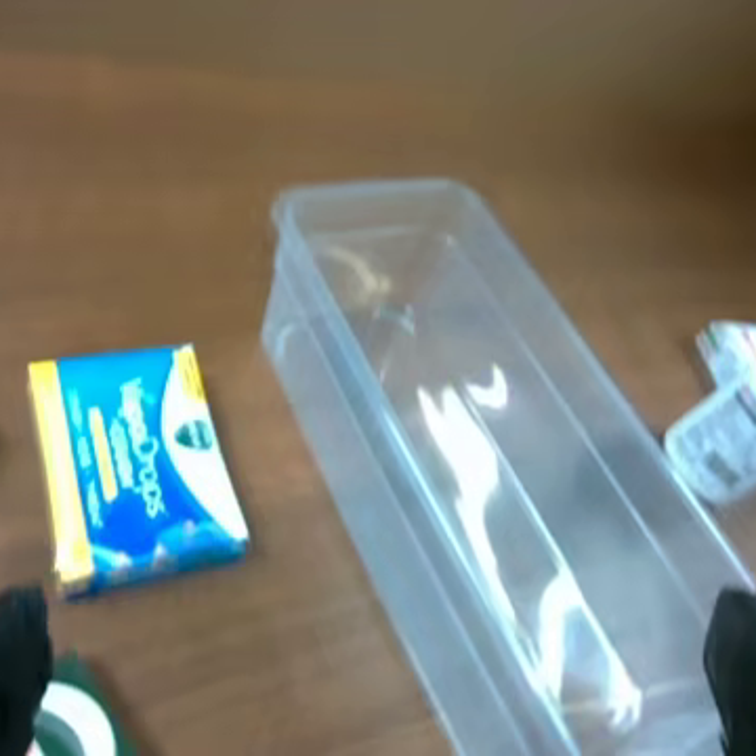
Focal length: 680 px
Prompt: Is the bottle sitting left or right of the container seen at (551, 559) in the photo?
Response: right

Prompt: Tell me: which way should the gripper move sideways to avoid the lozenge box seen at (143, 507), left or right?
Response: right

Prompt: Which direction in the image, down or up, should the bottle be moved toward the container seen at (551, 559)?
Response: down

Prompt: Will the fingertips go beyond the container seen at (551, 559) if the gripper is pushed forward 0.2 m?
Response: No

